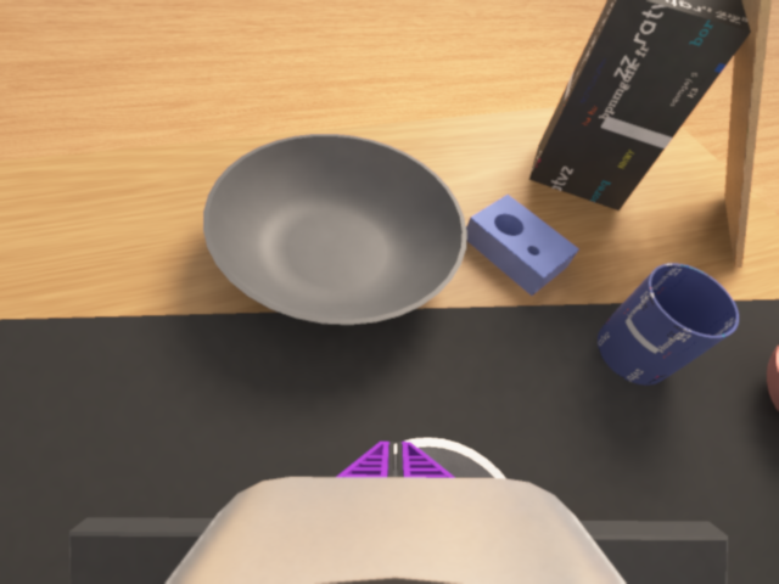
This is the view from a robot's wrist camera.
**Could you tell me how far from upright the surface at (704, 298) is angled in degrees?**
around 0°

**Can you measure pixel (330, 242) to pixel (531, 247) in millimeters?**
around 140 millimeters

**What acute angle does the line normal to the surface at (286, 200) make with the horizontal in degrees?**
around 58°

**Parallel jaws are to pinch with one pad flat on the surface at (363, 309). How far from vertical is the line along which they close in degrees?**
around 37°

